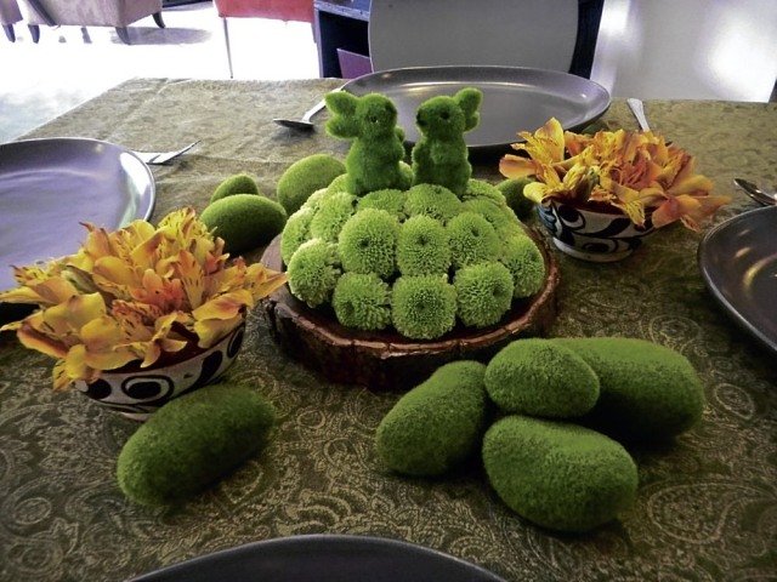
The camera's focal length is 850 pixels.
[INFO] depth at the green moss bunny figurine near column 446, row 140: 64.2 centimeters
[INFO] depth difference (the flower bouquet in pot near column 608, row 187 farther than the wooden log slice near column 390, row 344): 10.4 centimeters
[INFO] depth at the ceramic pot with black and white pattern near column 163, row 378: 56.7 centimeters
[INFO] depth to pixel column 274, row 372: 66.0 centimeters
